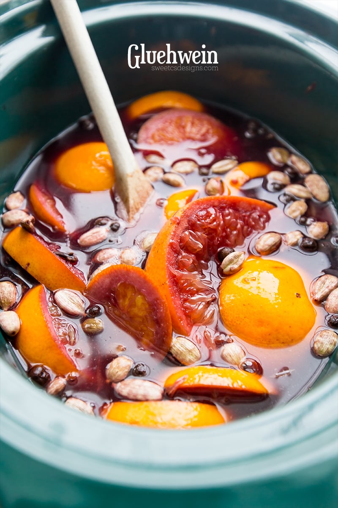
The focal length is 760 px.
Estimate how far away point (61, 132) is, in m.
0.39
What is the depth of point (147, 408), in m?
0.28
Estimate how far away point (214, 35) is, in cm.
37.1
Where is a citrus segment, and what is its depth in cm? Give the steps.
Pixel: (198, 249)
Edge pixels: (167, 304), (234, 196)
Size in the image = sqrt((234 - 167)^2 + (304 - 196)^2) = 127 px
Physical size: about 5.5 cm
Distance = focal length * physical size / size in the image = 760 * 5.5 / 127 = 32.9 cm
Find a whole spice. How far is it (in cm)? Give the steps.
Pixel: (139, 389)
Edge pixels: (114, 387), (162, 392)
Size in the image = sqrt((162 - 114)^2 + (392 - 387)^2) = 48 px
Physical size: about 1.9 cm
Distance = focal length * physical size / size in the image = 760 * 1.9 / 48 = 30.1 cm
